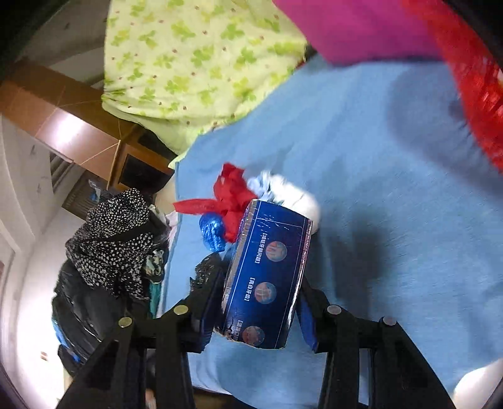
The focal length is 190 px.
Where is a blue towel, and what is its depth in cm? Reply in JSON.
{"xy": [407, 243], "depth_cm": 12.2}
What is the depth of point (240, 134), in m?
0.561
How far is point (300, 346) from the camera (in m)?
0.154
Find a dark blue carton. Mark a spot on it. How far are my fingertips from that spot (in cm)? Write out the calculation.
Where the fingertips would meet: at (256, 275), depth ≈ 12.9 cm
Dark blue carton: at (266, 269), depth ≈ 9.7 cm
Ahead = object depth - fingertip depth = 9.7 - 12.9 = -3.2 cm
Right of the fingertips ≈ 0.5 cm
Down from the fingertips ≈ -1.2 cm
Total distance = √(ahead² + right² + down²) = √((-3.2)² + 0.5² + (-1.2)²) = 3.5 cm
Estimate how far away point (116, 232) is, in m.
0.737
